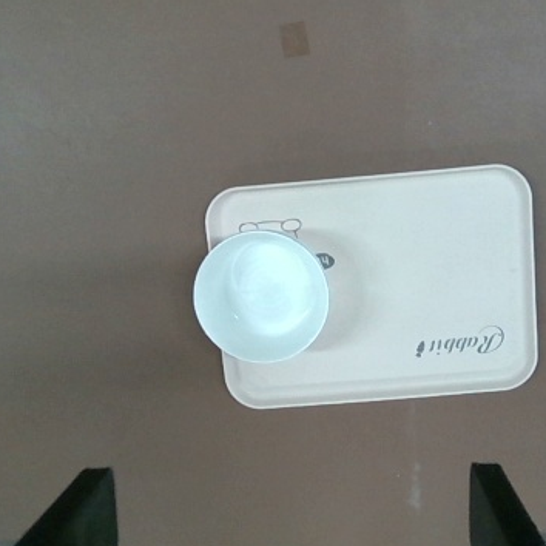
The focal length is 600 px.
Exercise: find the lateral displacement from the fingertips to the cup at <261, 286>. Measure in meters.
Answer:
Something like 0.058 meters to the left.
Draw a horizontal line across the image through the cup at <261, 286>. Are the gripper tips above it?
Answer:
No.
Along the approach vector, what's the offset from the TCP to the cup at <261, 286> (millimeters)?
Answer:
About 400 millimeters along the axis.
